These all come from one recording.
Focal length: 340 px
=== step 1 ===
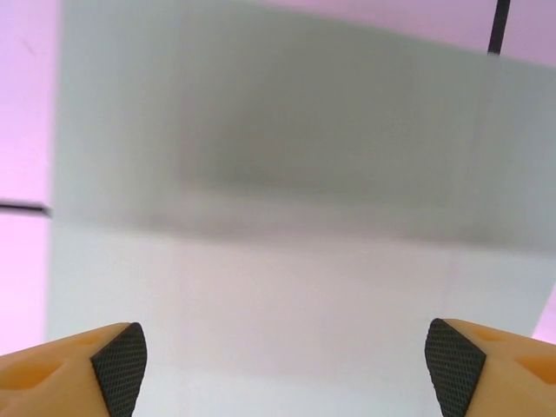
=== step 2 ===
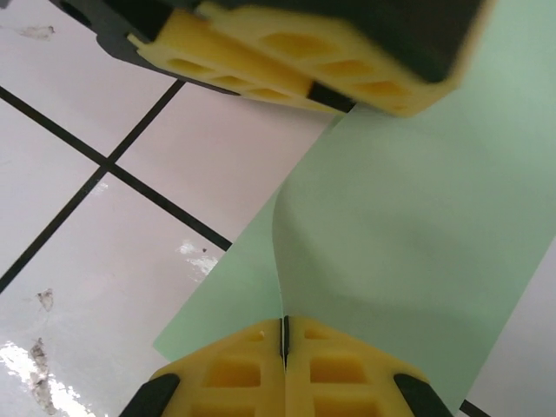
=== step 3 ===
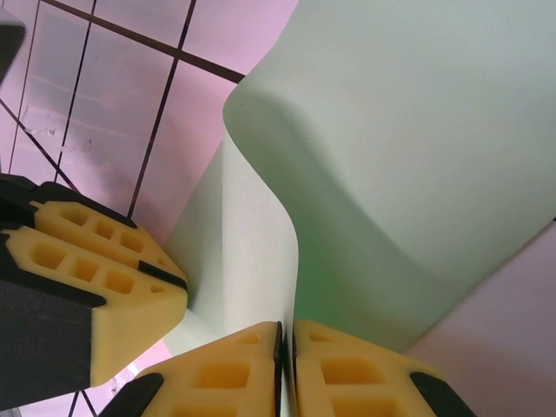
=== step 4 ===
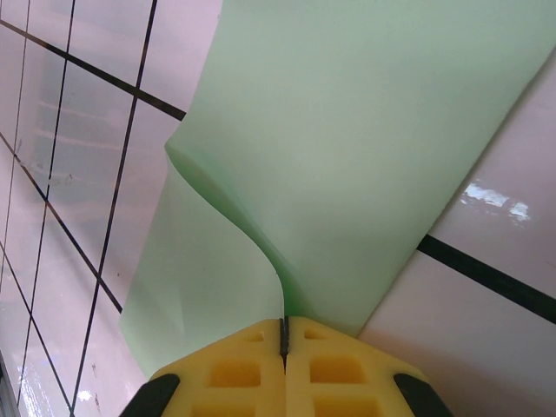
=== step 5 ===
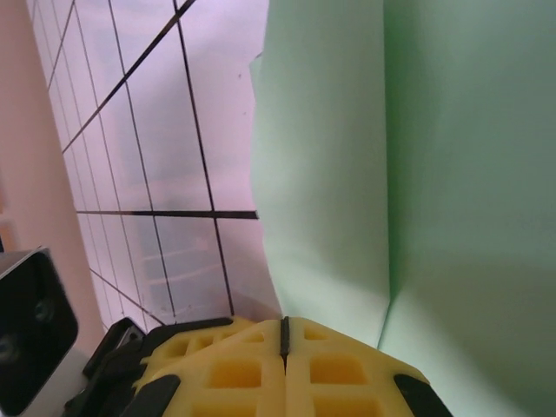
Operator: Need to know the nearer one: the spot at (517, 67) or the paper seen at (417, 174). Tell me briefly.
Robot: The spot at (517, 67) is nearer the lens.
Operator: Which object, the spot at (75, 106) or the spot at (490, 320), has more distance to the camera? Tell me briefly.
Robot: The spot at (75, 106).
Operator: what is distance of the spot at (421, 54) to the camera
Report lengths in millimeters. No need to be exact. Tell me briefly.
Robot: The camera is 80mm from the spot at (421, 54).
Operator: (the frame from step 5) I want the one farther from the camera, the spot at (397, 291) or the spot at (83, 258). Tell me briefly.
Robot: That's the spot at (83, 258).
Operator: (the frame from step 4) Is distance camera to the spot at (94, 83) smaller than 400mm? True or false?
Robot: true
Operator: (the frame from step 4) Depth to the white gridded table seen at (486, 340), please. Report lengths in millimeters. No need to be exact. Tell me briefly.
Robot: 66mm, roughly.
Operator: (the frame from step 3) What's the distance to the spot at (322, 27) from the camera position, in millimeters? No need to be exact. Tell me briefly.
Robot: It's about 107mm away.
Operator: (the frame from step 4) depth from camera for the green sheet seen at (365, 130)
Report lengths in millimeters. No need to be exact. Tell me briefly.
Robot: About 82mm from the camera.
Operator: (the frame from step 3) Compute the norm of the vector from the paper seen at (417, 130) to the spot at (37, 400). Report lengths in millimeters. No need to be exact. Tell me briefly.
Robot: Around 146mm, point to point.
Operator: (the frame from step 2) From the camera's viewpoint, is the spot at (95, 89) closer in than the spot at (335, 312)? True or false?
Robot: false
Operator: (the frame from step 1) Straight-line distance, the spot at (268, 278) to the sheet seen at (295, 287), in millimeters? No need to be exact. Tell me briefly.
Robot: About 11mm.
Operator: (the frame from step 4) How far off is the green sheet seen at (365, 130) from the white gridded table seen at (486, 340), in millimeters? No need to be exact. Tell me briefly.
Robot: That's roughly 51mm.
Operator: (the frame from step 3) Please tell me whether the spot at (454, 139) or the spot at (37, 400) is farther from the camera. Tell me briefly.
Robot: The spot at (37, 400) is the more distant one.
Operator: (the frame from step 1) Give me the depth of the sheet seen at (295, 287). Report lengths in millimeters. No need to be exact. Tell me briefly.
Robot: Roughly 133mm.
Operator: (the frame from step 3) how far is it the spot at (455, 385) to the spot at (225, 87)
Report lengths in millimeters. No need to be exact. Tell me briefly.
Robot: ~122mm
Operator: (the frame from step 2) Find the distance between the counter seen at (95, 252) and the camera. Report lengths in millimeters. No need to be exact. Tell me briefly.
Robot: I'd estimate 123mm.
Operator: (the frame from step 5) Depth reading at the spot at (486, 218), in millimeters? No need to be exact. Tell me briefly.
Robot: The camera is 76mm from the spot at (486, 218).
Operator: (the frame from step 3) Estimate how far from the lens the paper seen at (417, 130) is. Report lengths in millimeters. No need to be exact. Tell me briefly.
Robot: The depth is 89mm.
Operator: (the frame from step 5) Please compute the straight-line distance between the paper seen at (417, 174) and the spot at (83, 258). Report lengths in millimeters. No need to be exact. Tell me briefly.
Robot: About 660mm.
